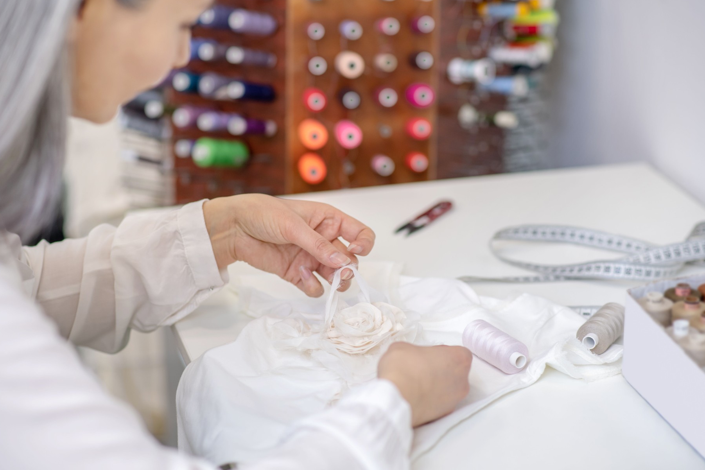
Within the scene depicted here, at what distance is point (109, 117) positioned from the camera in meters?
0.77

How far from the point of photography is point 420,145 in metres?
2.01

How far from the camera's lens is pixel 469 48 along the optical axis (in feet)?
6.37

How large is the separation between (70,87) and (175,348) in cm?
60

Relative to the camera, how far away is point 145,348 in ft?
6.71

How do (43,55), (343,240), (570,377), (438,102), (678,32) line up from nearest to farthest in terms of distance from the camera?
(43,55), (570,377), (343,240), (678,32), (438,102)

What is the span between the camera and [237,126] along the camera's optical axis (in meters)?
1.87

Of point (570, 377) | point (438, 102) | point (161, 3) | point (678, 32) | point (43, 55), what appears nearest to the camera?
point (43, 55)

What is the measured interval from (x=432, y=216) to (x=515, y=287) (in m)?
0.26

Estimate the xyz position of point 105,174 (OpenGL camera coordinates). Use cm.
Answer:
(-78, 19, -229)

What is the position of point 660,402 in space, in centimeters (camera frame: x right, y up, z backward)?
(33, -18, -77)

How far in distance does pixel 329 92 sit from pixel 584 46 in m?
0.66

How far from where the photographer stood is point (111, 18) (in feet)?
2.16

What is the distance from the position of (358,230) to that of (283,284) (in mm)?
159

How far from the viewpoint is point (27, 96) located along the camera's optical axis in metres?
0.58

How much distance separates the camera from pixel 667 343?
731 mm

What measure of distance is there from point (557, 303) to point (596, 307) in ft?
0.17

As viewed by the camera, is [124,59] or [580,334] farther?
[580,334]

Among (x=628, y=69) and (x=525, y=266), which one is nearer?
(x=525, y=266)

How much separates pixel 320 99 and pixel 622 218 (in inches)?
32.2

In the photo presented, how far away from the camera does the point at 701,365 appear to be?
0.70 metres

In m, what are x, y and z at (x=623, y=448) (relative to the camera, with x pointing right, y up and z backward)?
(0.27, -0.22, -0.73)

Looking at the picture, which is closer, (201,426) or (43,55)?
(43,55)
